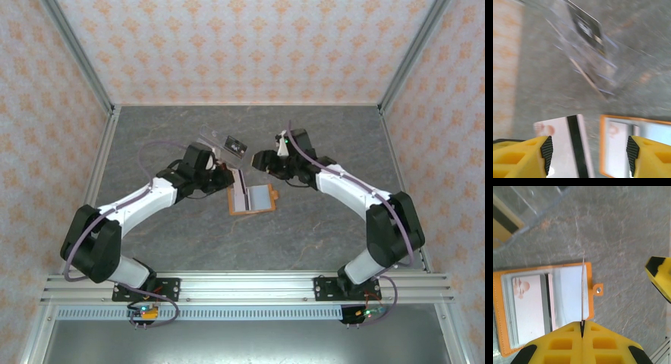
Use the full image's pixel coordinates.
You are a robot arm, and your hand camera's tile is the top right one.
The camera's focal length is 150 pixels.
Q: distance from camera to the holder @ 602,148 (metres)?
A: roughly 0.256 metres
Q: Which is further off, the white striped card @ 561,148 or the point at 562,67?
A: the point at 562,67
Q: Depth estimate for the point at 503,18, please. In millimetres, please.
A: roughly 636 millimetres
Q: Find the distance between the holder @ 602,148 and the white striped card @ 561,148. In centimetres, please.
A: roughly 11.7 centimetres
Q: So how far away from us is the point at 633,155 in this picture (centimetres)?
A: roughly 8.4 centimetres
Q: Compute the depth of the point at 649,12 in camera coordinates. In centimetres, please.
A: roughly 21.2 centimetres
